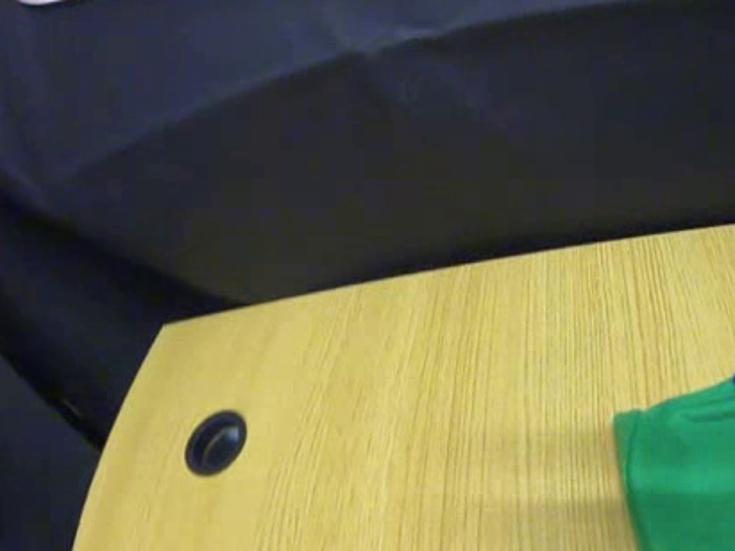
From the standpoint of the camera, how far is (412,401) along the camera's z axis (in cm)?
33.0

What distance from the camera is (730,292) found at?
0.288 metres

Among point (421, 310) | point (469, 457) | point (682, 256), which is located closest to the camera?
point (469, 457)

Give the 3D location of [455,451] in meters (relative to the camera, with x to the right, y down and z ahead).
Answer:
(0.041, 0.102, 0.282)

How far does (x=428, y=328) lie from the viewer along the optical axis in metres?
0.380

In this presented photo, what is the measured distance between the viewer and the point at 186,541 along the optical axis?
1.039 feet

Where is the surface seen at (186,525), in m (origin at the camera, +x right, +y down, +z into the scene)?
(-0.133, 0.163, 0.327)

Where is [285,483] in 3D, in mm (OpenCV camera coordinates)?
(-56, 128, 313)

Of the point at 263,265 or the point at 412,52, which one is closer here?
the point at 412,52

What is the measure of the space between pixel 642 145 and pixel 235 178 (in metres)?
0.275

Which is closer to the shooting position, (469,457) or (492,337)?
(469,457)

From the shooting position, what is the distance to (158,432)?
0.414 m

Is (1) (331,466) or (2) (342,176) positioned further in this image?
(2) (342,176)

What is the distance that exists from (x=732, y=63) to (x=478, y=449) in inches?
11.14

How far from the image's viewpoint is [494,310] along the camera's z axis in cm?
36.5

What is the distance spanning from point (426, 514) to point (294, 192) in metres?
0.253

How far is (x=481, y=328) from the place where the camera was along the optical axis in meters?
0.358

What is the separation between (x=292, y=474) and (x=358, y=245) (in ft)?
0.617

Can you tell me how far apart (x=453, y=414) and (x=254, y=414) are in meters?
0.146

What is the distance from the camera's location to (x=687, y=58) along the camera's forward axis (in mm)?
267

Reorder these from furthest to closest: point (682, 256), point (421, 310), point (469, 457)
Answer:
point (421, 310)
point (682, 256)
point (469, 457)

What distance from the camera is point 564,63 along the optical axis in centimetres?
29.3

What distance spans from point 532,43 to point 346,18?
0.108 meters
